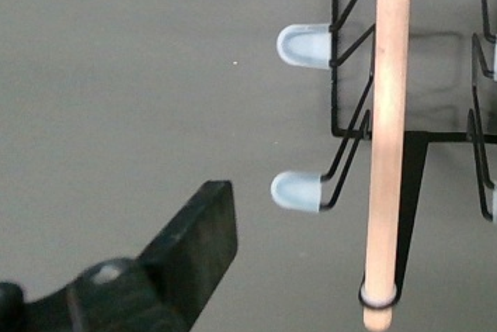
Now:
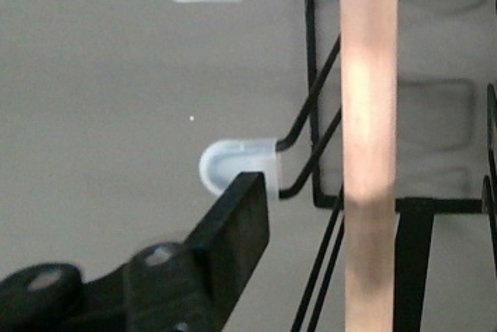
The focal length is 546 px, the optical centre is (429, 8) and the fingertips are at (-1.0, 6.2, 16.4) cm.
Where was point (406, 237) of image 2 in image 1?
[406, 164]
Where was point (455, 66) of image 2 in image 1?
[447, 21]
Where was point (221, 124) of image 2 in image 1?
[258, 68]
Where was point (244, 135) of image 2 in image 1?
[277, 78]
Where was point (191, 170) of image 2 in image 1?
[232, 107]
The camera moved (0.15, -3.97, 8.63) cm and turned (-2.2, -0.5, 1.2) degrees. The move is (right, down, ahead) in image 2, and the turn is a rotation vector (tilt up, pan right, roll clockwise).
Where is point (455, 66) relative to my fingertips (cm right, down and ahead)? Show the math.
Same point in image 1: (447, 21)
Lens distortion: small
Corrected for the turn = (447, 21) rotated by (2.2, 0.5, -1.2) degrees = (452, 0)
Shift in y = 0 - 66 = -66 px
Pixels from centre = 0 - 8 = -8 px
Depth = (focal length * move down - pixels from centre * move ahead) / shift = (546 * (-3.97) - (-8) * 8.63) / (-66) = (-2167.62 - (-69.04)) / (-66) = -2098.58 / (-66) = 31.8 cm
Right of the camera = (x - centre x) * depth / focal length = (455 - 429) * 31.8 / 546 = 1.5 cm
Down from the camera = (y - centre y) * depth / focal length = (66 - 8) * 31.8 / 546 = 3.4 cm
From the fingertips = (right, down, depth) - fingertips = (1.5, 3.4, 31.8) - (-1.0, 6.2, 16.4) = (2.5, -2.8, 15.4) cm
Would closing now pinch that exact spot? no
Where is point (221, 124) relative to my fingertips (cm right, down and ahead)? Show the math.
Same point in image 1: (258, 68)
Lens distortion: small
Corrected for the turn = (258, 68) rotated by (2.2, 0.5, -1.2) degrees = (265, 50)
Shift in y = 50 - 124 = -74 px
Pixels from centre = 50 - 8 = 42 px
Depth = (focal length * move down - pixels from centre * move ahead) / shift = (546 * (-3.97) - 42 * 8.63) / (-74) = (-2167.62 - 362.46) / (-74) = -2530.08 / (-74) = 34.2 cm
Right of the camera: about -13.2 cm
Down from the camera: about 7.3 cm
From the fingertips = (right, down, depth) - fingertips = (-13.2, 7.3, 34.2) - (-1.0, 6.2, 16.4) = (-12.2, 1.1, 17.8) cm
Would closing now pinch that exact spot? no
